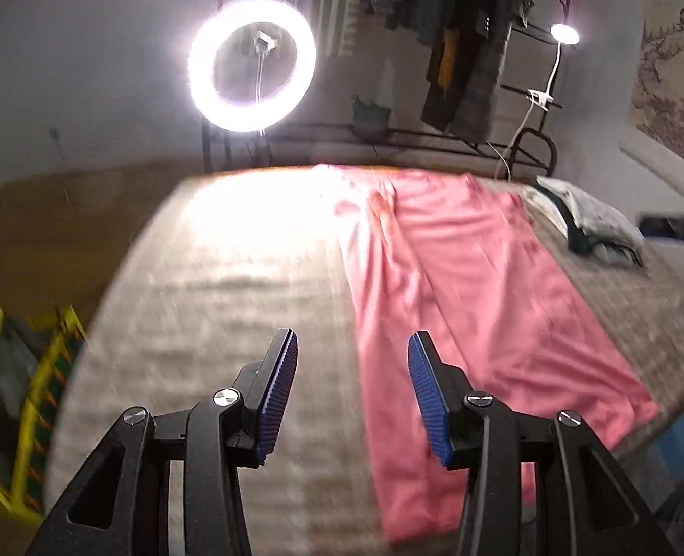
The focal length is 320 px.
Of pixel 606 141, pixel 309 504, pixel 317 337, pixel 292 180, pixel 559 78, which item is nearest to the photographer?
pixel 309 504

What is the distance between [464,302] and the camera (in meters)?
0.341

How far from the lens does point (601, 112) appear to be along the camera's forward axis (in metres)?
1.001

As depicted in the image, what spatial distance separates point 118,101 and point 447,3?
1518 mm

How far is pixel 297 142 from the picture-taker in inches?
42.95

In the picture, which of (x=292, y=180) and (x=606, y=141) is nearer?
(x=292, y=180)

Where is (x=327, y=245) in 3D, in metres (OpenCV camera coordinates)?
(-0.019, -0.043, 0.411)

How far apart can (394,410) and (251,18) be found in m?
0.549

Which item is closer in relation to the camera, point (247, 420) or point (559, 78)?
point (247, 420)

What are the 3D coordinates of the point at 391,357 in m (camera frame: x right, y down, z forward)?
(0.045, 0.074, 0.283)

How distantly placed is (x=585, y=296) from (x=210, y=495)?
0.492 m

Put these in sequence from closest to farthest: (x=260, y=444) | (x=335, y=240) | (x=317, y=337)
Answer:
(x=260, y=444) → (x=317, y=337) → (x=335, y=240)

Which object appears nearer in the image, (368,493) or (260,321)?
(368,493)

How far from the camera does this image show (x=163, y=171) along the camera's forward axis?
1274 millimetres

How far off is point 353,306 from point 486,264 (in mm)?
199

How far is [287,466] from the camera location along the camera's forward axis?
0.202 meters

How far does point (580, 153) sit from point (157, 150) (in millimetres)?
2248

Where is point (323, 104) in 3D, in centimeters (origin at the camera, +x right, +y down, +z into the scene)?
(-9.3, -81.2, 131.5)

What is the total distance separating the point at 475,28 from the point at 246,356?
3.327ft

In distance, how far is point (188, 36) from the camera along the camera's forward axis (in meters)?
0.971

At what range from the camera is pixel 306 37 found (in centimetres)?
45.7

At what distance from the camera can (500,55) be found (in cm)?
72.5

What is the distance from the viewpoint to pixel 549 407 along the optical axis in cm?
23.5
